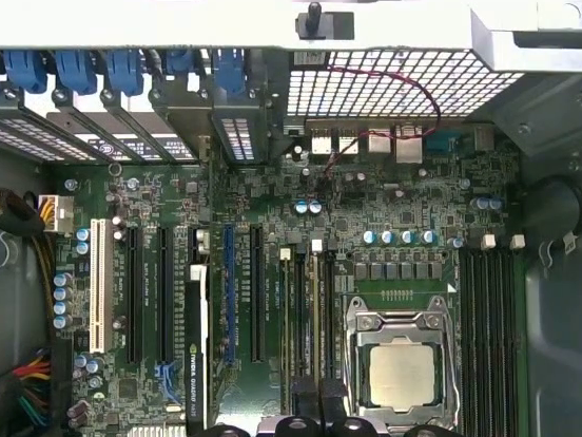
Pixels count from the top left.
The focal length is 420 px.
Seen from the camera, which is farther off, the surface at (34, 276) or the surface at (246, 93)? The surface at (34, 276).
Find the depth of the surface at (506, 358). 28.0 cm.
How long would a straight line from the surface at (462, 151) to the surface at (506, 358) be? 14.5 cm.
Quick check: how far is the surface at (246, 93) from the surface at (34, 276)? 19.0 cm.
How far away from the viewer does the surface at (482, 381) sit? 27.7 cm.
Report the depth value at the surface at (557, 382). 25.8 cm.
